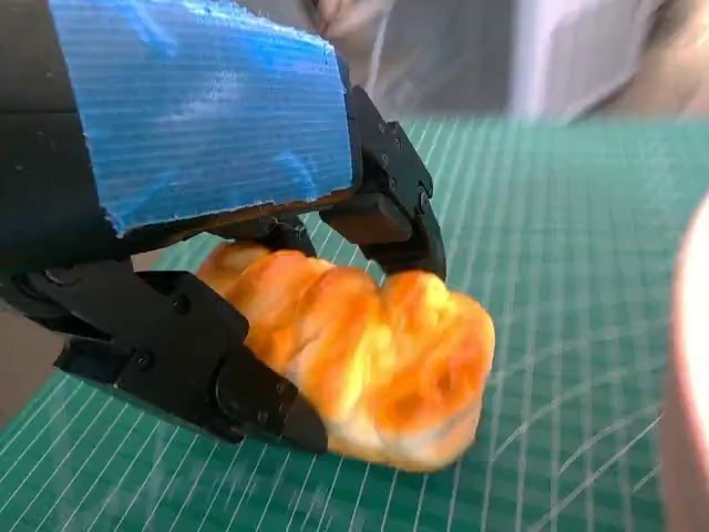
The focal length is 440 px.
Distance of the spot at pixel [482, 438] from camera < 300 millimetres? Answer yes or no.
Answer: yes
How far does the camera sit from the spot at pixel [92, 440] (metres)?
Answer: about 0.169 metres
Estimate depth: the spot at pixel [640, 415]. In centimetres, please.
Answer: about 14.1 centimetres
